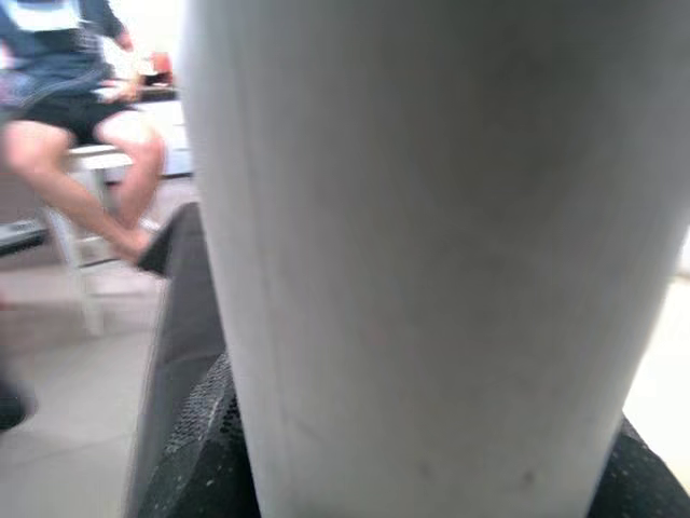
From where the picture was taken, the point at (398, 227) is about 5.1 cm away.
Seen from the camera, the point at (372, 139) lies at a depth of 4.9 cm.
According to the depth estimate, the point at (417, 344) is 5.6 cm from the camera.
